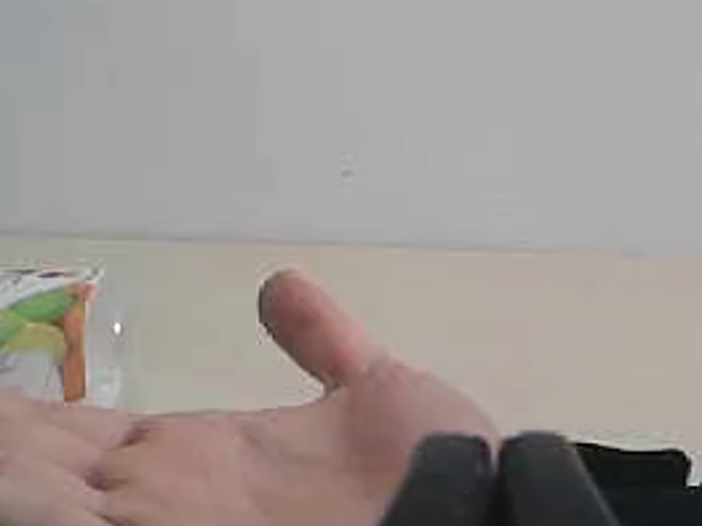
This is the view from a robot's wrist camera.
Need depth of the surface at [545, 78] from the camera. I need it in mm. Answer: 677 mm
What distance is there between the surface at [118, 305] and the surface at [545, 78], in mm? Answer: 255 mm
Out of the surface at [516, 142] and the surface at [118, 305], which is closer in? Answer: the surface at [118, 305]
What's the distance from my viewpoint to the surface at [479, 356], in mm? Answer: 615 mm
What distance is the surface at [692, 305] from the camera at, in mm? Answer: 654 mm
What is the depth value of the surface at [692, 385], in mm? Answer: 585 mm
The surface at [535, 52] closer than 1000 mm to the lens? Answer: yes
